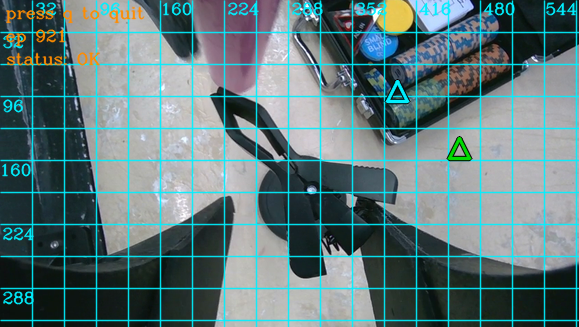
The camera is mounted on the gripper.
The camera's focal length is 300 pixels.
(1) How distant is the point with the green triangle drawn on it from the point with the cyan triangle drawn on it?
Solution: About 11.5 centimetres apart.
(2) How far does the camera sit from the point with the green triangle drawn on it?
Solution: Around 39.0 centimetres.
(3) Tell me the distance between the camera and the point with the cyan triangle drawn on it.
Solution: 37.7 centimetres.
